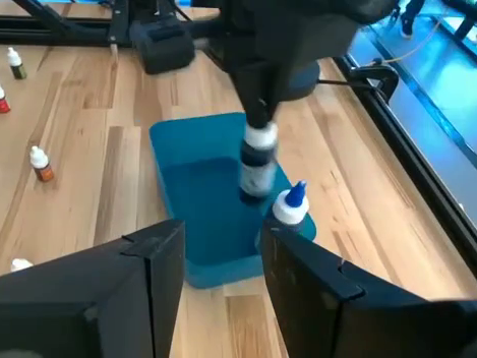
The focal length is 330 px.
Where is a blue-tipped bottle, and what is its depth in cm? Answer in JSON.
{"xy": [289, 210], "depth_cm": 28.0}
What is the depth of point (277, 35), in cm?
19.3
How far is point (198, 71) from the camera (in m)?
0.574
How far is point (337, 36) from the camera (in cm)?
18.6
